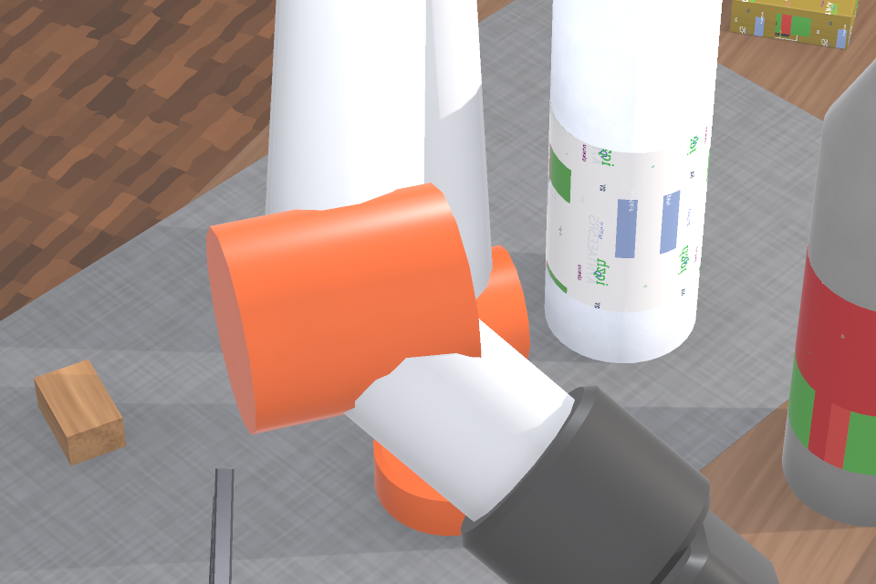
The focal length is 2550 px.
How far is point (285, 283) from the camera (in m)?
0.72
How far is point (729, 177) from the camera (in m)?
1.56
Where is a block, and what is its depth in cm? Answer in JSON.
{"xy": [79, 411], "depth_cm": 138.9}
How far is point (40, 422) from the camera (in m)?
1.41
